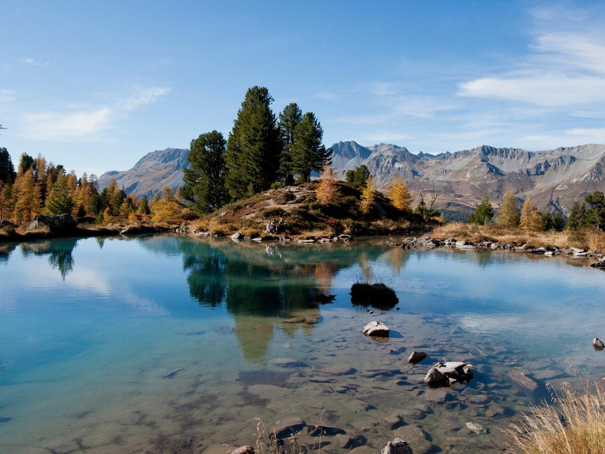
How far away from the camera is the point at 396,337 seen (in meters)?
14.8

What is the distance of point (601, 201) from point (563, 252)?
154ft

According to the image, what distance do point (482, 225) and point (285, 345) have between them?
5732cm

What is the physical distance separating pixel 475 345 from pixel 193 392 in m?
9.87

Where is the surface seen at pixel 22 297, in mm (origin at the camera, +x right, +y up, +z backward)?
(-15357, -3857, -21856)

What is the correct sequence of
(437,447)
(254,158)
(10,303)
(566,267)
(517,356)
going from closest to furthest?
(437,447) < (517,356) < (10,303) < (566,267) < (254,158)

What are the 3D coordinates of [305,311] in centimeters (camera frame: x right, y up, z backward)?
(17, -407, -1871)

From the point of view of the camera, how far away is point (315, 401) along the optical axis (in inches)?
386

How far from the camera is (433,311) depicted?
18.8 metres

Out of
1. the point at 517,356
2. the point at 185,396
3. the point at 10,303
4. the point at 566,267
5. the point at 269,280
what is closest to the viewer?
the point at 185,396

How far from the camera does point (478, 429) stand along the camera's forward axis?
854cm

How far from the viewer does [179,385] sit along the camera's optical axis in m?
10.9

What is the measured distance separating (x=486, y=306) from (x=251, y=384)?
14.3m

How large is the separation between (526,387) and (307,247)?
3796 cm

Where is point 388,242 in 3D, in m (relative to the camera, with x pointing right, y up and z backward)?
(11.77, -2.09, -52.62)

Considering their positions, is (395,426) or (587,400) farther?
(395,426)

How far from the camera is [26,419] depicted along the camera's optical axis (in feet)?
30.3

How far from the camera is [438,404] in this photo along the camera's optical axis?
966 cm

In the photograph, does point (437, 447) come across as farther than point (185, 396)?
No

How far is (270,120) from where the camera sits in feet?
247

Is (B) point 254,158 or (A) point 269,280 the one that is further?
(B) point 254,158

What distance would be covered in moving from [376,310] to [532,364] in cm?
767

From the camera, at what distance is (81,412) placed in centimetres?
947
